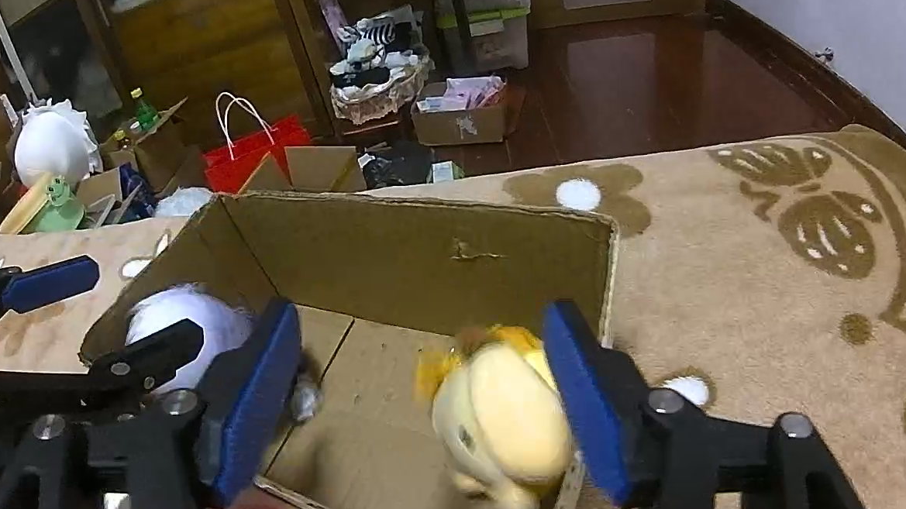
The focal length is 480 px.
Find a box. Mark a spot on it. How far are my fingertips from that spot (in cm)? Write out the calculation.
Where the fingertips would meet: at (426, 316), depth ≈ 12.9 cm
Box: at (490, 122), depth ≈ 120.3 cm
Ahead = object depth − fingertip depth = 120.3 − 12.9 = 107.4 cm
Right of the fingertips ≈ 17.2 cm
Down from the fingertips ≈ -19.4 cm
Distance = √(ahead² + right² + down²) = √(107.4² + 17.2² + (-19.4)²) = 110.5 cm
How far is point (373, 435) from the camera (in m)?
0.246
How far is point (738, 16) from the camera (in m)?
1.502
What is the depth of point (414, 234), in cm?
24.3
